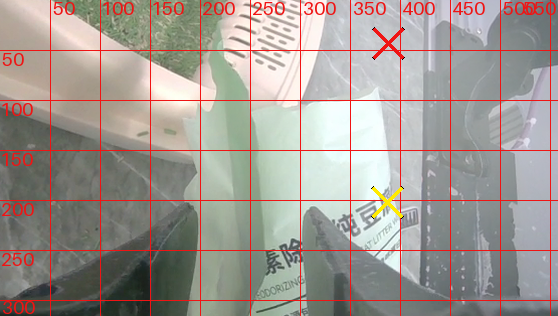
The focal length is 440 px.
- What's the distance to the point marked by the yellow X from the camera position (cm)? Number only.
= 20.7
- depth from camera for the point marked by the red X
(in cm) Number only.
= 50.6
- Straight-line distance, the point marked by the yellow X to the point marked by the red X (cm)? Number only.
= 34.3
